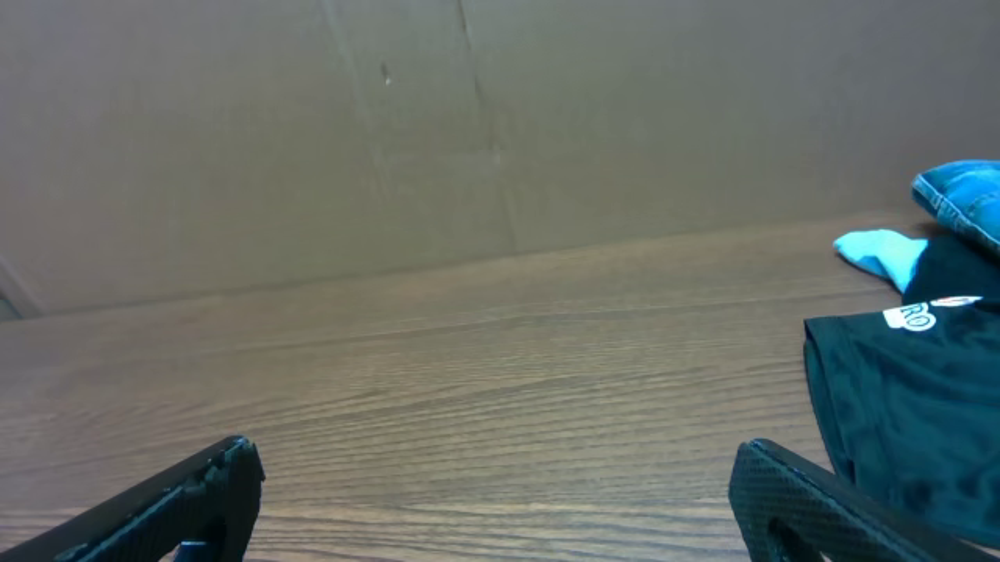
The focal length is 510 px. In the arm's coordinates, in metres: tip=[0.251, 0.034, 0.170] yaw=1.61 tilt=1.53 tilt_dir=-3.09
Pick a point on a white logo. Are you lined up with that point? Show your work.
White logo: at (911, 317)
Spot straight below the gripper: below the picture
Offset right in the picture ≈ 0.258 m
Offset up in the picture ≈ 0.230 m
Picture right, in the arm's axes = (cos(yaw), sin(yaw)) = (cos(1.61), sin(1.61)) = (-0.039, 0.999)
Picture up, in the arm's axes = (-sin(yaw), cos(yaw)) = (-0.999, -0.039)
Move = offset right × picture right + offset up × picture up = 0.258 × (-0.039, 0.999) + 0.230 × (-0.999, -0.039) = (-0.240, 0.249) m
Goal = tip + move = (0.251, 0.034) + (-0.240, 0.249) = (0.011, 0.283) m
Length of the move = √((-0.240)² + 0.249²) = 0.346 m
Lined up (within 0.02 m)? 0.346 ≥ 0.02, so no
